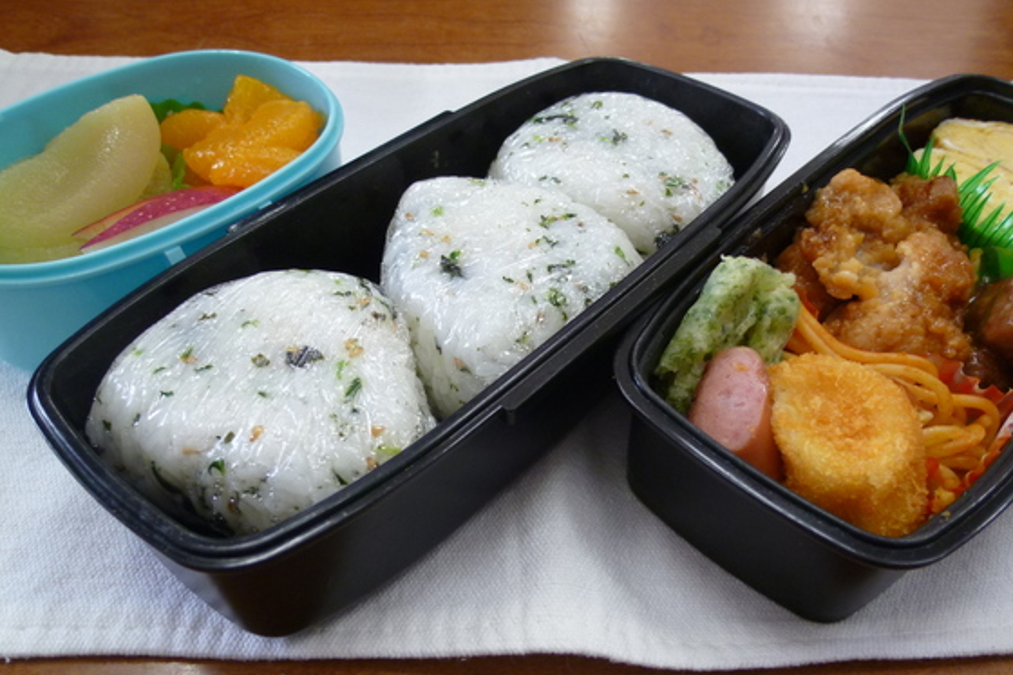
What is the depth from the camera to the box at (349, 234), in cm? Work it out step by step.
Edge pixels: (129, 530), (762, 107)
Real size across the line of sight ≈ 20.8 cm
Size in pixels = √((762 − 129)² + (530 − 107)²) = 761 px
Focal length ≈ 800 px
Distance from the camera = focal length × real size / size in pixels = 800 × 20.8 / 761 = 21.9 cm
